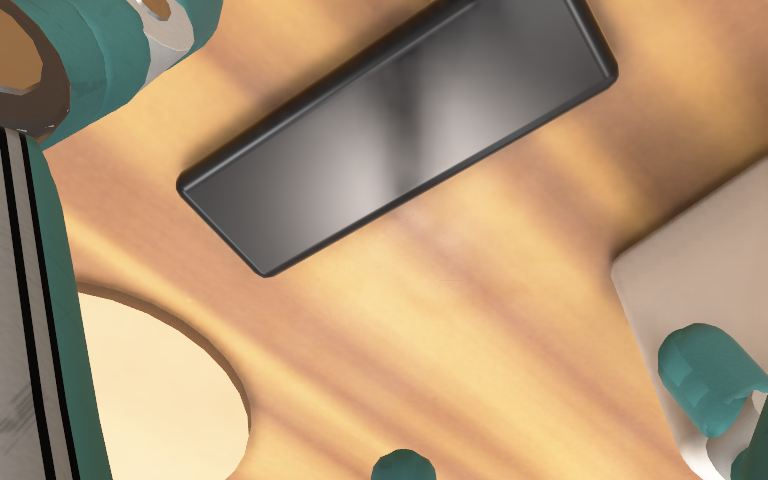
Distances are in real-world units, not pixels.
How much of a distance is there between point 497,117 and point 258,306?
121mm

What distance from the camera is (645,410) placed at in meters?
0.282

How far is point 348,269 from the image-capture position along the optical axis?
0.808 feet

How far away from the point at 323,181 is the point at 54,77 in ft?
0.488

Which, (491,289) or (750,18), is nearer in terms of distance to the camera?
(750,18)

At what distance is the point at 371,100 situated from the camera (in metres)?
0.195

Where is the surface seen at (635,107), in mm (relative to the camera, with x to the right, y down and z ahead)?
(78, -41, 205)

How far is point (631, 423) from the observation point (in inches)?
11.31

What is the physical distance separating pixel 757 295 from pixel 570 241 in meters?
0.068

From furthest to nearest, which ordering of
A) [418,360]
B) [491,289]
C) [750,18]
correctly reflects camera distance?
[418,360] > [491,289] > [750,18]

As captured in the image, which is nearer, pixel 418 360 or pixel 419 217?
pixel 419 217

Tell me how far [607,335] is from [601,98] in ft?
0.329

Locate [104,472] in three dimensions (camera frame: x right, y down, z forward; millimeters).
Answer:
(-21, 17, 48)

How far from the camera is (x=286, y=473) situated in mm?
319

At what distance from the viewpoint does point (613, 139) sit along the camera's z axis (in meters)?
0.212

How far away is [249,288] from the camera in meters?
0.254

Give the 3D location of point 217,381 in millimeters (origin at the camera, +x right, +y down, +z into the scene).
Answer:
(-69, 59, 274)

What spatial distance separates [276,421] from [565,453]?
0.132m

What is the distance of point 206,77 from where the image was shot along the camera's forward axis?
20.6cm

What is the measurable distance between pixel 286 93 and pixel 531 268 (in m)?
0.108

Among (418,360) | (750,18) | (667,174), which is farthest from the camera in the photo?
(418,360)

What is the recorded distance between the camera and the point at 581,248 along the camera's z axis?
236 millimetres

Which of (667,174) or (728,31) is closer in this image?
(728,31)
